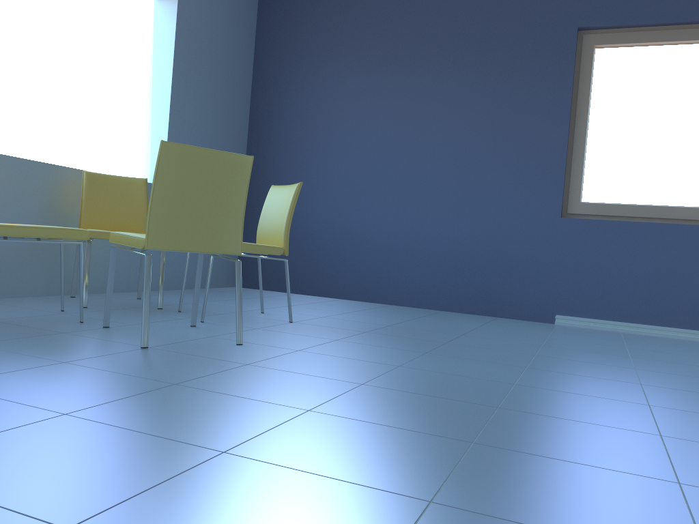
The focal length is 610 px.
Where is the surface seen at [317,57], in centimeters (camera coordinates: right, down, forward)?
(-25, -160, 473)

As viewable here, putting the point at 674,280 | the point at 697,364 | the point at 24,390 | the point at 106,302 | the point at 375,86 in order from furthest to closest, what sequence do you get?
the point at 375,86
the point at 674,280
the point at 697,364
the point at 106,302
the point at 24,390

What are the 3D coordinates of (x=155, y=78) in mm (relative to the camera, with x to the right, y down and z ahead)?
(-1317, -1243, 4106)

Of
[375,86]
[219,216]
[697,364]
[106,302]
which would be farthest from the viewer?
[375,86]

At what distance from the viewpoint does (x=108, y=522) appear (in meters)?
0.81

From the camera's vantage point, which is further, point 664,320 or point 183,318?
point 664,320

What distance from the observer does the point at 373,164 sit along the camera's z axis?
14.9ft

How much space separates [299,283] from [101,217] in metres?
1.80

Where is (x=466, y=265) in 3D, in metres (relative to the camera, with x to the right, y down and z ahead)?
(0.83, 0.02, 4.27)

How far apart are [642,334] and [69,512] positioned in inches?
147

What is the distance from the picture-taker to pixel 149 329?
243 cm

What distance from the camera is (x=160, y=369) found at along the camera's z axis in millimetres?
1737

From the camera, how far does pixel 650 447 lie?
4.46 ft

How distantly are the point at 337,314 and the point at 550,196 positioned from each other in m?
1.68

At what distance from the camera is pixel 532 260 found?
13.5 ft

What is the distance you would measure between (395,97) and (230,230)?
2.63m

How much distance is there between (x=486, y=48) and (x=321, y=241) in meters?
1.84

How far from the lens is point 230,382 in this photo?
165cm

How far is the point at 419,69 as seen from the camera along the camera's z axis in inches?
174

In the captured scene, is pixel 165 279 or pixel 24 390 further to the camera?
pixel 165 279

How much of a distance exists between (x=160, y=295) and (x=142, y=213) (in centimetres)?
57

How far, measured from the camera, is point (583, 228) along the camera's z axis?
3983 mm

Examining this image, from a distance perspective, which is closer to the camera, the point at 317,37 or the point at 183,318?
the point at 183,318
